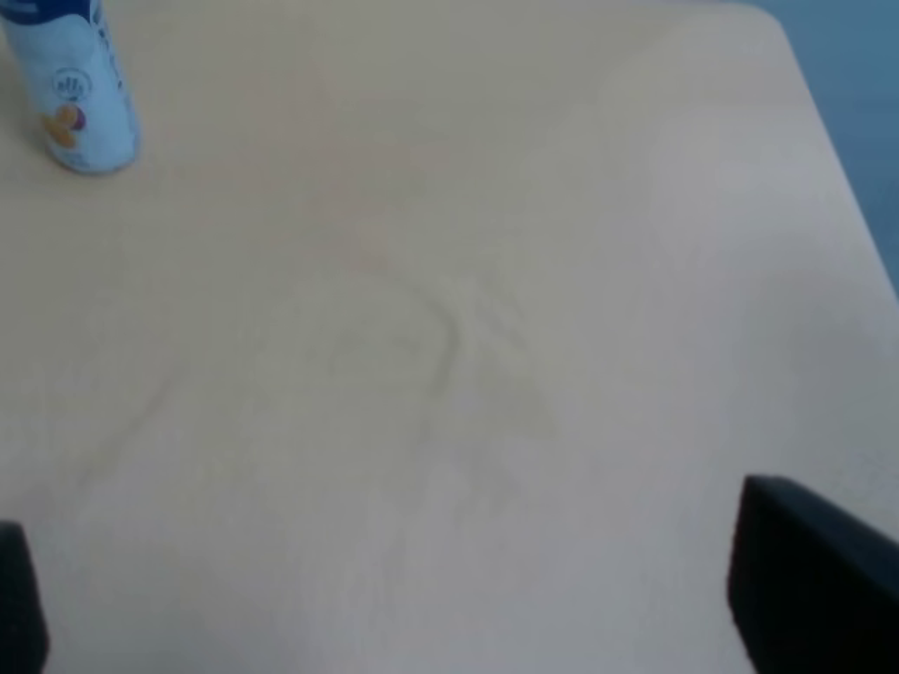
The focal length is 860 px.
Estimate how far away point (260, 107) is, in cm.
54.2
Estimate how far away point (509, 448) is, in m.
0.416
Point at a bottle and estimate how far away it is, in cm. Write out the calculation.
Pixel: (70, 84)
Opposite edges: (28, 95), (120, 66)
Size in the image = √((120 − 28)² + (95 − 66)²) = 96 px
Actual size ≈ 4.9 cm
Distance = focal length × actual size / size in the image = 860 × 4.9 / 96 = 43.9 cm
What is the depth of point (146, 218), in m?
0.485
